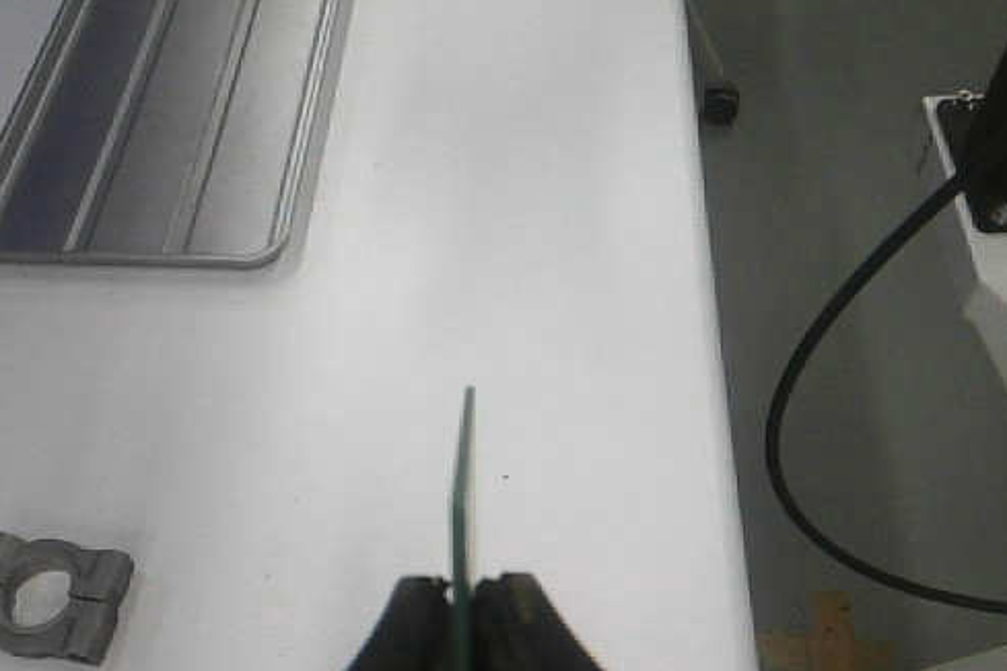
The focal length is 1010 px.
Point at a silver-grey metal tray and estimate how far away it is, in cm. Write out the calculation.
Location: (155, 145)
Edge pixels: (13, 110), (314, 116)
Size in pixels = √((314 - 13)² + (116 - 110)²) = 301 px
Physical size ≈ 14.5 cm
Depth = focal length × physical size / size in pixels = 1010 × 14.5 / 301 = 48.7 cm
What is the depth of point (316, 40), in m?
0.525
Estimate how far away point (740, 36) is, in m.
1.660
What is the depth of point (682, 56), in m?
0.509
